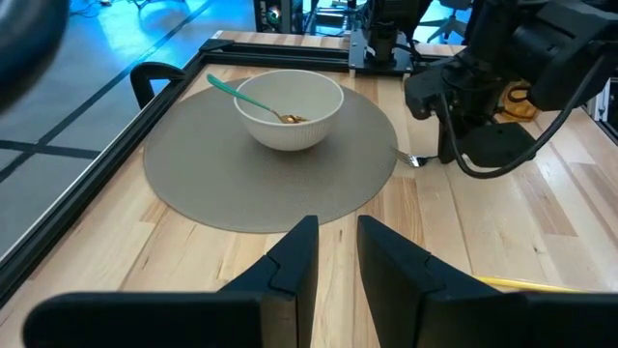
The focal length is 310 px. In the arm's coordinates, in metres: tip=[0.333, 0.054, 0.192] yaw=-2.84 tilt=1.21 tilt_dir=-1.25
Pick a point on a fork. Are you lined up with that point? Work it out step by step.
Fork: at (415, 160)
Going straight down, the gripper lands: below the image
Offset right in the image ≈ 0.129 m
Offset up in the image ≈ 0.283 m
Image right, in the arm's axes = (cos(yaw), sin(yaw)) = (cos(-2.84), sin(-2.84)) = (-0.955, -0.297)
Image up, in the arm's axes = (-sin(yaw), cos(yaw)) = (0.297, -0.955)
Move = offset right × image right + offset up × image up = 0.129 × (-0.955, -0.297) + 0.283 × (0.297, -0.955) = (-0.039, -0.309) m
Goal = tip + move = (0.333, 0.054) + (-0.039, -0.309) = (0.294, -0.255) m
Distance to move = √((-0.039)² + (-0.309)²) = 0.311 m
Lined up (within 0.02 m)? 0.311 ≥ 0.02, so no
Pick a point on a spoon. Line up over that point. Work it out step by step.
Spoon: at (230, 91)
Going straight down, the gripper lands: below the image
Offset right in the image ≈ -0.124 m
Offset up in the image ≈ 0.321 m
Image right, in the arm's axes = (cos(yaw), sin(yaw)) = (cos(-2.84), sin(-2.84)) = (-0.955, -0.297)
Image up, in the arm's axes = (-sin(yaw), cos(yaw)) = (0.297, -0.955)
Move = offset right × image right + offset up × image up = -0.124 × (-0.955, -0.297) + 0.321 × (0.297, -0.955) = (0.214, -0.270) m
Goal = tip + move = (0.333, 0.054) + (0.214, -0.270) = (0.547, -0.216) m
Distance to move = √(0.214² + (-0.270)²) = 0.345 m
Lined up before the move (within 0.02 m)? 0.345 ≥ 0.02, so no
